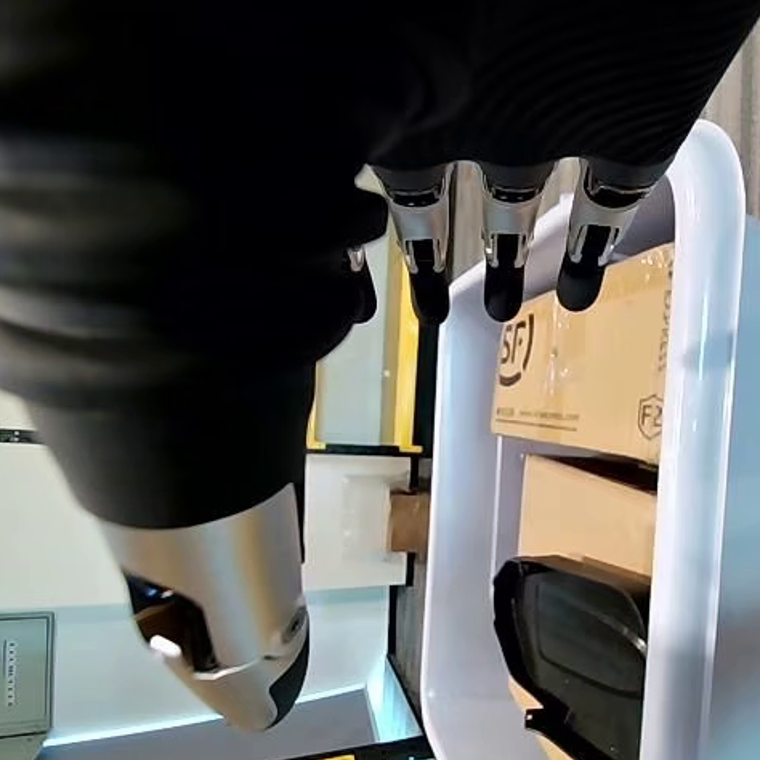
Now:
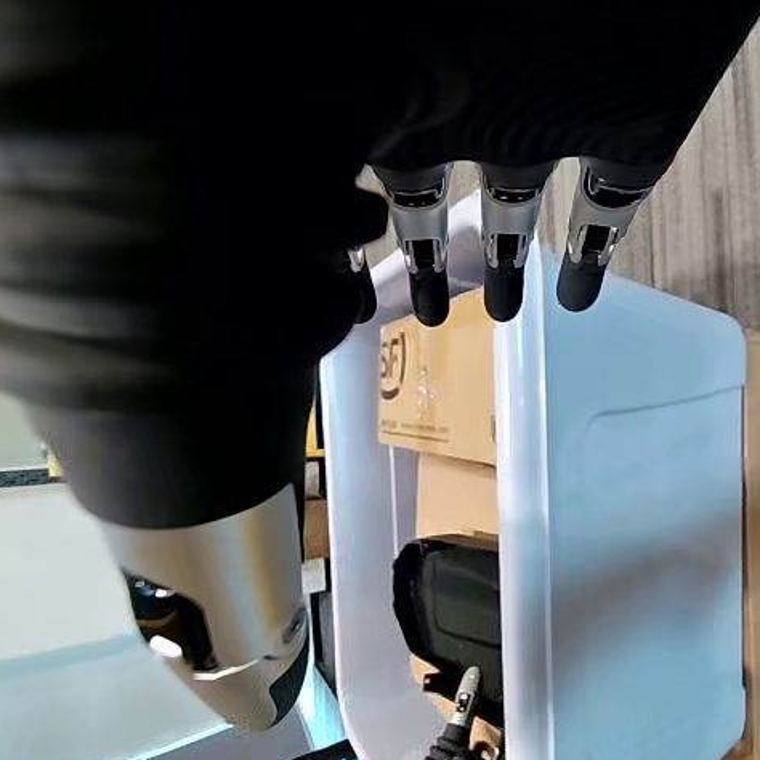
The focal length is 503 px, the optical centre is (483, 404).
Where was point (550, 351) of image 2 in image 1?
[736, 323]
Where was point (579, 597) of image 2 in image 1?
[741, 628]
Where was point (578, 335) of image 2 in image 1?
out of view
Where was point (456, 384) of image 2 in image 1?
[593, 368]
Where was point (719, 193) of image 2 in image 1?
out of view
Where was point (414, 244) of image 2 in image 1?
on the gripper
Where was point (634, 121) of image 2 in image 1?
on the gripper
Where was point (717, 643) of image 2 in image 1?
out of view
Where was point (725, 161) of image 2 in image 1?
out of view
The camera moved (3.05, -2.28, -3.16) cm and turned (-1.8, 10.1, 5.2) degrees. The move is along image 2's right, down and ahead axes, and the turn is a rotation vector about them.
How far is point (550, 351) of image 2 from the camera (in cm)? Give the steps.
In image 1: (736, 323)
Lens distortion: small
Without the rotation = (736, 323) rotated by (1.8, -10.1, -5.2) degrees = (626, 295)
Disparity in x = 626 - 550 = 76 px
Pixels from centre = 626 - 483 = 143 px
Depth = (focal length * move right - pixels from centre * move ahead) / disparity = (503 * 3.05 - 143 * (-3.16)) / 76 = (1534.15 - (-451.88)) / 76 = 1986.03 / 76 = 26.1 cm
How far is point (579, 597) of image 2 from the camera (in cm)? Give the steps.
In image 1: (741, 628)
Lens distortion: small
Without the rotation = (741, 628) rotated by (1.8, -10.1, -5.2) degrees = (651, 576)
Disparity in x = 651 - 579 = 72 px
Pixels from centre = 651 - 483 = 168 px
Depth = (focal length * move right - pixels from centre * move ahead) / disparity = (503 * 3.05 - 168 * (-3.16)) / 72 = (1534.15 - (-530.88)) / 72 = 2065.03 / 72 = 28.7 cm
